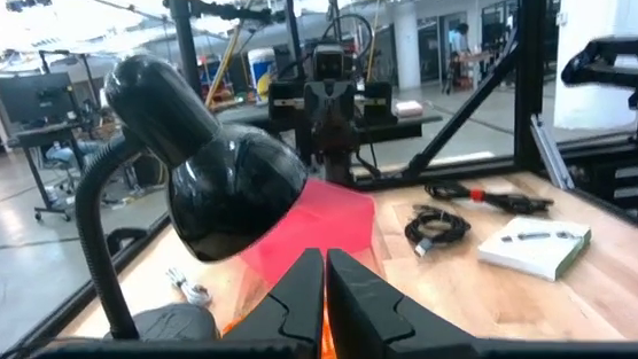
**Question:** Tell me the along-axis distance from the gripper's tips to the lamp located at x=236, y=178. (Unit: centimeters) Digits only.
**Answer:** 17.7

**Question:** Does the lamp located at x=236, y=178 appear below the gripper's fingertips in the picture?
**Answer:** no

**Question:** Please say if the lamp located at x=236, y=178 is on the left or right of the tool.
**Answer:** left

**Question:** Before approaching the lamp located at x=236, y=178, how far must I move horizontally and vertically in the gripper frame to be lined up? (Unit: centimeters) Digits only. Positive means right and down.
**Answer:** (-5.2, 2.6)

